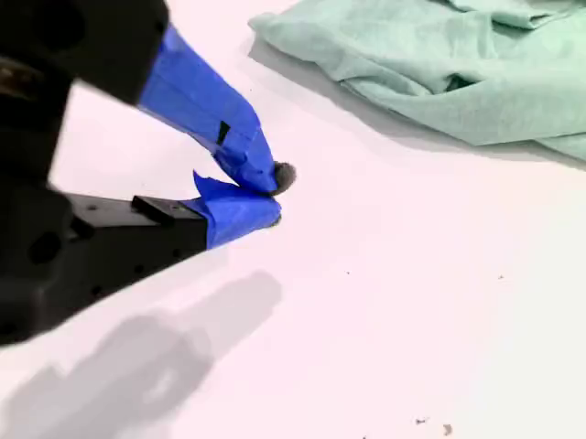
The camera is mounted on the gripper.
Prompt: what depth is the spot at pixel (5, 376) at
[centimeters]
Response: 15.4 centimeters

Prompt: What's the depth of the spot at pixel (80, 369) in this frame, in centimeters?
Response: 15.4 centimeters

